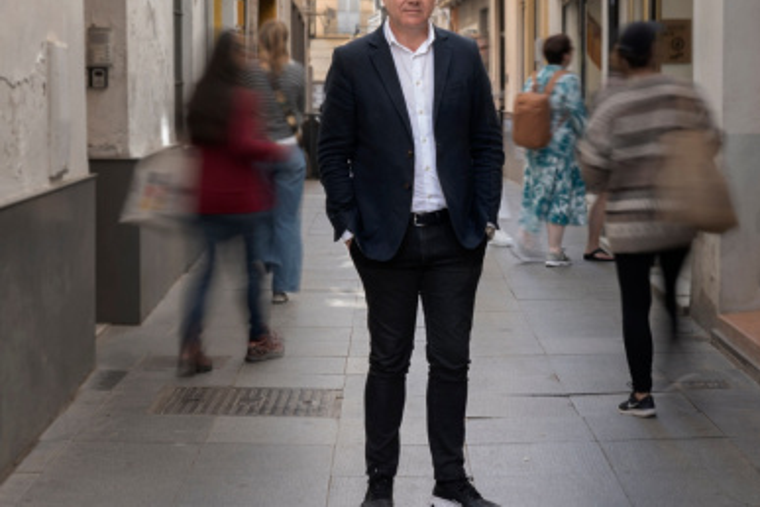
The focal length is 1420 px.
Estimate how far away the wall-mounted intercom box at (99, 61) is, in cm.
893.8
